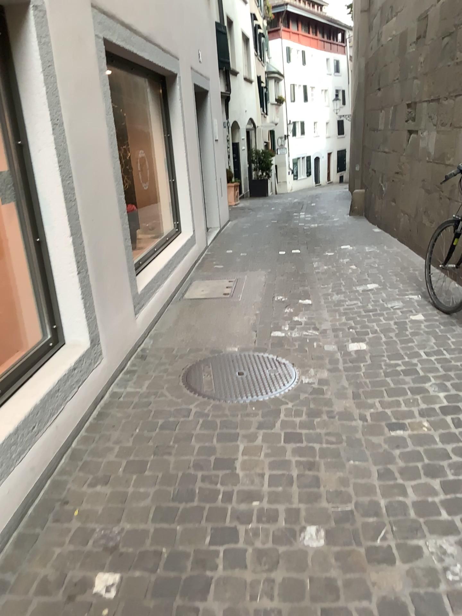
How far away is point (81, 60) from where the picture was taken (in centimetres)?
287

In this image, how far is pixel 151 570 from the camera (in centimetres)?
181

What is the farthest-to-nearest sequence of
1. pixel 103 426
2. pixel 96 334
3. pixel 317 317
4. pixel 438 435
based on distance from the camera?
pixel 317 317
pixel 96 334
pixel 103 426
pixel 438 435

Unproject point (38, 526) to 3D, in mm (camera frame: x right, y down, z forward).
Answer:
(-770, 879, 2043)

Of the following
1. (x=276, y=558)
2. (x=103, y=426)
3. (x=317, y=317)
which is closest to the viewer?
(x=276, y=558)

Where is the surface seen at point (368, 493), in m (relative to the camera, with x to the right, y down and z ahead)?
(0.56, 0.77, 2.11)

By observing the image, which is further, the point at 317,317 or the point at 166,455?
the point at 317,317

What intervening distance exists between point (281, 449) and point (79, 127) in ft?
6.69

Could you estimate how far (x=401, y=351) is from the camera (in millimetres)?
3340

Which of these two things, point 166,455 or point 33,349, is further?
point 33,349

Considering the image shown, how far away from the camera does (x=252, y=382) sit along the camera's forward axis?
10.2 feet

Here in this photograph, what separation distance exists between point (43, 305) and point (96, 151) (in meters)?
0.96

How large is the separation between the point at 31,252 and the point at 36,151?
1.70 ft

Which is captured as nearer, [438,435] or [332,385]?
[438,435]

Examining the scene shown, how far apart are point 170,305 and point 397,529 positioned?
3.05 m

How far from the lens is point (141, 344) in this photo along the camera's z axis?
3.74 m

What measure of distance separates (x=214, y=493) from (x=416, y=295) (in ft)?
9.30

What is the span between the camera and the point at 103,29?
330cm

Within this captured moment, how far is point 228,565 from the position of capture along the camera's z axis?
1806 millimetres

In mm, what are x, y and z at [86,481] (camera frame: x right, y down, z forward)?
(-647, 780, 2285)

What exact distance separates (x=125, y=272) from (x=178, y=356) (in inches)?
26.7

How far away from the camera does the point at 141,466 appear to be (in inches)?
93.2

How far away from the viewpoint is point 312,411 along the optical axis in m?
2.74
